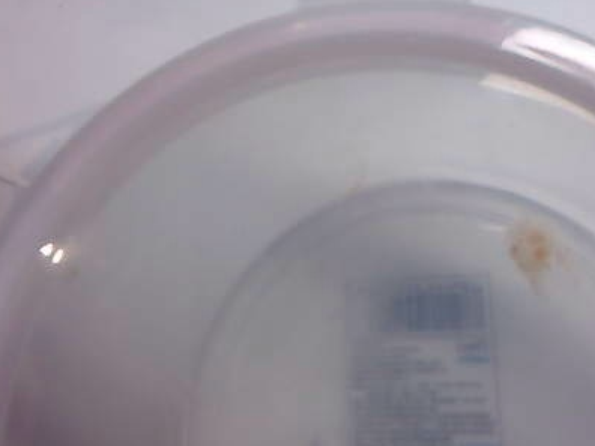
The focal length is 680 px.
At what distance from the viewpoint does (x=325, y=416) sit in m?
0.20

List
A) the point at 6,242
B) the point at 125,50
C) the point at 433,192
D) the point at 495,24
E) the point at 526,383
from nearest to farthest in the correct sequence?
the point at 495,24
the point at 6,242
the point at 526,383
the point at 433,192
the point at 125,50

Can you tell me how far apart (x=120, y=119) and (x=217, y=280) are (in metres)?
0.08

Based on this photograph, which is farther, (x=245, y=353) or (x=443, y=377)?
(x=245, y=353)

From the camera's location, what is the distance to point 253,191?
219 millimetres

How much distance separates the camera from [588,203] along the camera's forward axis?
18.3 cm

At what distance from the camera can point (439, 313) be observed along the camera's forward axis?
19.0cm

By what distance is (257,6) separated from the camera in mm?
236

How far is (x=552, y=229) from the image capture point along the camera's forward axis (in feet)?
0.61

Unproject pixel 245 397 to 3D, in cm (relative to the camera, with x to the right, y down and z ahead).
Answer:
(-1.5, 5.1, 20.5)

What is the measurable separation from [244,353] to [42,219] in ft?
0.26

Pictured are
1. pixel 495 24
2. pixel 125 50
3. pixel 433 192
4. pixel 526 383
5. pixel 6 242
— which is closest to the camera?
pixel 495 24

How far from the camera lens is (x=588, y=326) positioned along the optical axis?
0.577ft

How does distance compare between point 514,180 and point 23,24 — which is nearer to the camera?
point 514,180

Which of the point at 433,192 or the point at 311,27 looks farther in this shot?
the point at 433,192

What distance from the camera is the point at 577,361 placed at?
0.573 ft

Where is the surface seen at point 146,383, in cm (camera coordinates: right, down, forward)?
(-4.6, 4.9, 21.7)

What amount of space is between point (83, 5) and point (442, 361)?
7.35 inches

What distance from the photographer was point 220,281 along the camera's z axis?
0.22 m

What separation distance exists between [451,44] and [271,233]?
0.10 m

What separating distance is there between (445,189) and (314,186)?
0.135 feet

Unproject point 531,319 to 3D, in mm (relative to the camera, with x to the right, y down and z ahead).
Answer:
(63, 26, 181)

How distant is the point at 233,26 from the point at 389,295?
0.11 meters
